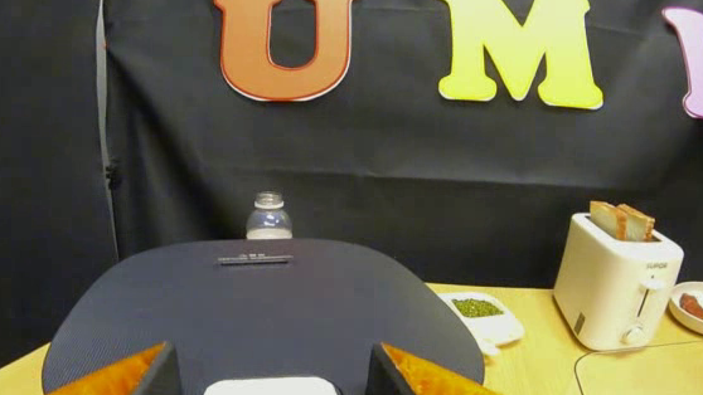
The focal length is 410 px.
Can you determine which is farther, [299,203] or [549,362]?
[299,203]

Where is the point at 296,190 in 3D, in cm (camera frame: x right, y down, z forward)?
(-10.1, -1.4, 74.1)

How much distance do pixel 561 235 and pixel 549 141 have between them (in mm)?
202

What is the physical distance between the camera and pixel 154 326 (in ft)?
0.528

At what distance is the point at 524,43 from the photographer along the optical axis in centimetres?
64.5

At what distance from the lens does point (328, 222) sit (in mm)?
743

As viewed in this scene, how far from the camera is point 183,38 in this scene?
0.715 m

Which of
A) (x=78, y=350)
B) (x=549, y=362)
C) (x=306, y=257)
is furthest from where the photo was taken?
(x=549, y=362)

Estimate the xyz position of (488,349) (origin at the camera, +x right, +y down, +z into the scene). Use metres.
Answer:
(0.166, 0.200, 0.422)

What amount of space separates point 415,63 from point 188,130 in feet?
1.517

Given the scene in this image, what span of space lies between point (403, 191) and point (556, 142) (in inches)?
12.14

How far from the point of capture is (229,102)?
0.727m

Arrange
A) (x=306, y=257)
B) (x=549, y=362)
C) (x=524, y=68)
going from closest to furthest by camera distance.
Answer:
1. (x=306, y=257)
2. (x=549, y=362)
3. (x=524, y=68)

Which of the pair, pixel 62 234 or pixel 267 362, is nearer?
pixel 267 362

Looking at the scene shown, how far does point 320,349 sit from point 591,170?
70.4 cm

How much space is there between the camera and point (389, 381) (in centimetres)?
12.0

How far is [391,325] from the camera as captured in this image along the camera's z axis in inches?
7.14

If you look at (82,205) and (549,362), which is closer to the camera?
(549,362)

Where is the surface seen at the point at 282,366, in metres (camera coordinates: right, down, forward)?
(-0.025, 0.078, 0.147)

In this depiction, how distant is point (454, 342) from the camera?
16.9 cm

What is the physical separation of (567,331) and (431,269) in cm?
31.9

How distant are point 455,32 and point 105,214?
0.849 metres

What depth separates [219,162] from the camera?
749mm
